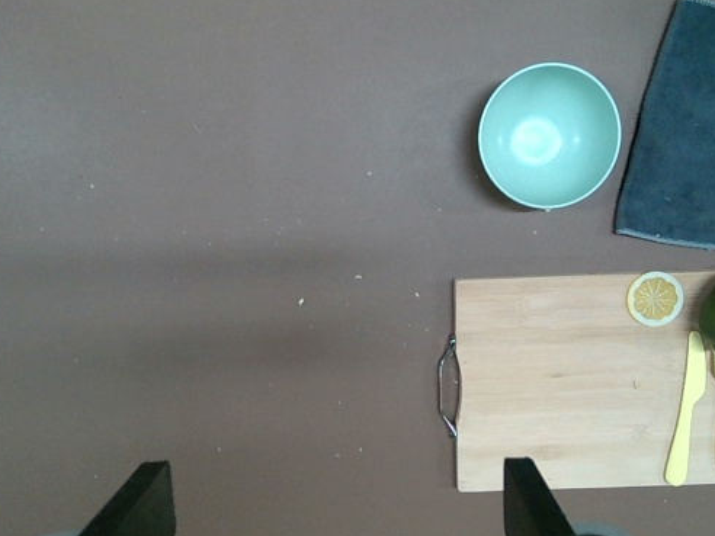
> Suppose another picture is butted against this photo's left edge. Is the blue bowl @ (550,137) nearer that shared border than the opposite edge?
no
> Would turning the camera to the right make the blue bowl @ (550,137) drift toward the edge of the frame?
no
> If you faced the camera, which of your ears, right or left, would be farther from the cutting board @ (571,385)?
right
